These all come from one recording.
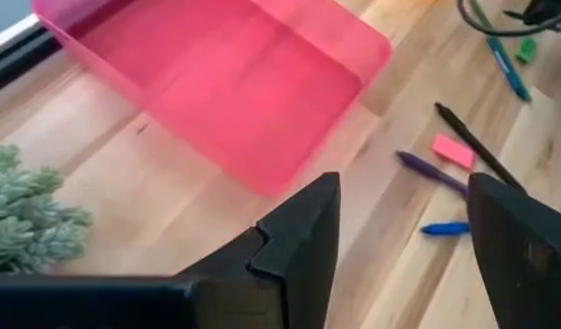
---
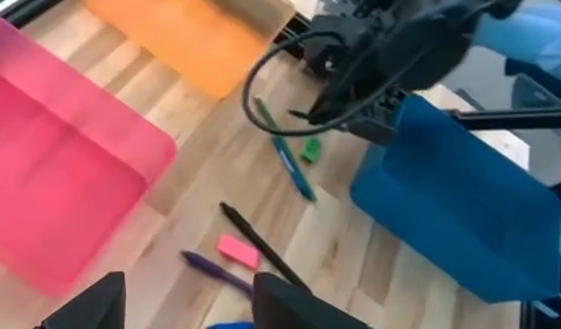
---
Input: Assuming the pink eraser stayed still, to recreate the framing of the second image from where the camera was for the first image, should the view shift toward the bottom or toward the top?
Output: Toward the top
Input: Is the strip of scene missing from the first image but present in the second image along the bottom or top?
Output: Top
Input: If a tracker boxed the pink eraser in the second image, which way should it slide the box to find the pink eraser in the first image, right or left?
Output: Right
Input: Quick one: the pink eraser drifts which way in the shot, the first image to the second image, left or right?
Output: Left
